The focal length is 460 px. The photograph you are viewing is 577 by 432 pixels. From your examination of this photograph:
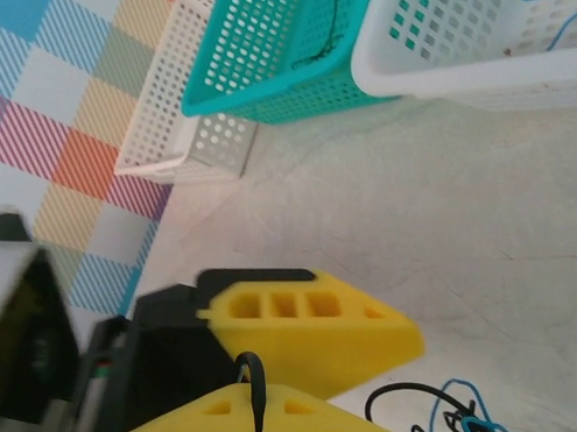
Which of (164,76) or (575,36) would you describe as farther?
(164,76)

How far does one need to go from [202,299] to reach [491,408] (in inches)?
8.45

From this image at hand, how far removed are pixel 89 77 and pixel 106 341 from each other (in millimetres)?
648

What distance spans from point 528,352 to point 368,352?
177 millimetres

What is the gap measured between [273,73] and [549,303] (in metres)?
0.407

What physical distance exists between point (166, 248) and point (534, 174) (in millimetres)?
491

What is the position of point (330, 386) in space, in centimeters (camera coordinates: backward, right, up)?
(-14.8, 1.4, -5.5)

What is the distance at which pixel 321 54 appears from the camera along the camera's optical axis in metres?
0.518

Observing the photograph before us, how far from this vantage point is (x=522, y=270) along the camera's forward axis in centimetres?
28.8

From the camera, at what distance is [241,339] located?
5.28 inches

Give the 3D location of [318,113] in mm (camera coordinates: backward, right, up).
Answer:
(-479, 30, 105)

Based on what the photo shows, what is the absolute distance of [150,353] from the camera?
0.433ft

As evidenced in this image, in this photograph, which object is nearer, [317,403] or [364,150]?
[317,403]

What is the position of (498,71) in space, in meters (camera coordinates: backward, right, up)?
(-0.225, 0.098, 0.067)

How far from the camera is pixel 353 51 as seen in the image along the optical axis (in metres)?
0.310

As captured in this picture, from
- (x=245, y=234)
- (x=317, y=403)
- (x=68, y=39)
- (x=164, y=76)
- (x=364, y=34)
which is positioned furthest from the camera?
(x=164, y=76)

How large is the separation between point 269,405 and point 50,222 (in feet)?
2.247

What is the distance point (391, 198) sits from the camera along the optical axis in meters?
0.384

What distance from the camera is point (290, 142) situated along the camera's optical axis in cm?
51.4

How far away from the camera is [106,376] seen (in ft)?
0.417

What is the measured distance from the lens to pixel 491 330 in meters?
0.289

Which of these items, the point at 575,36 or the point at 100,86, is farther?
the point at 100,86

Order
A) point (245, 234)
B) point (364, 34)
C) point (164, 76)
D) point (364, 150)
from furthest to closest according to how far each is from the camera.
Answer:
1. point (164, 76)
2. point (245, 234)
3. point (364, 150)
4. point (364, 34)
